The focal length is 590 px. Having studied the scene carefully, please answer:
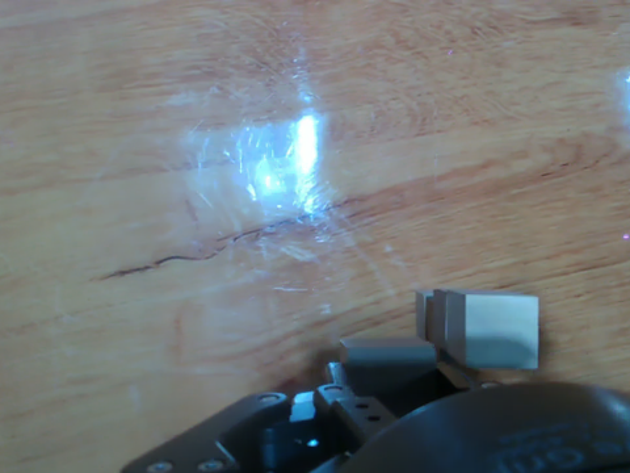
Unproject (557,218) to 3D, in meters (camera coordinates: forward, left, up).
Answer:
(0.370, -0.147, 0.011)

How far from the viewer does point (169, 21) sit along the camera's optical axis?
363 mm

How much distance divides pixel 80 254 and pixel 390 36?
232 mm

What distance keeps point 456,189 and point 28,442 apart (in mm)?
303

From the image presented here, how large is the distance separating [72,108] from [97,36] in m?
0.047

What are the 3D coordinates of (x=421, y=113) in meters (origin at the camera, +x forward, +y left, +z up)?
(0.367, -0.065, 0.075)

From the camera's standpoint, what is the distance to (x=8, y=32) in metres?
0.359

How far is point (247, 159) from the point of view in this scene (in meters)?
0.364

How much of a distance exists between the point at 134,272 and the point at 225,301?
0.192 ft

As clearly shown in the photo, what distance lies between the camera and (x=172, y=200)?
14.25 inches

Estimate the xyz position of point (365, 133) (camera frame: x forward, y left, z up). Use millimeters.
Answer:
(366, -31, 63)

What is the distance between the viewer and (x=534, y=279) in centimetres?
36.9

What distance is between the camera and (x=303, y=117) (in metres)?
0.365

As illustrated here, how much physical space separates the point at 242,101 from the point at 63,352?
189mm

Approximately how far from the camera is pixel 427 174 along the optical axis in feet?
1.205

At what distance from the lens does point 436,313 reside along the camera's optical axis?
299 mm

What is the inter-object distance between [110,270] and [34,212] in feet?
0.192

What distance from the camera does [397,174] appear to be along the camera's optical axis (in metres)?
0.367
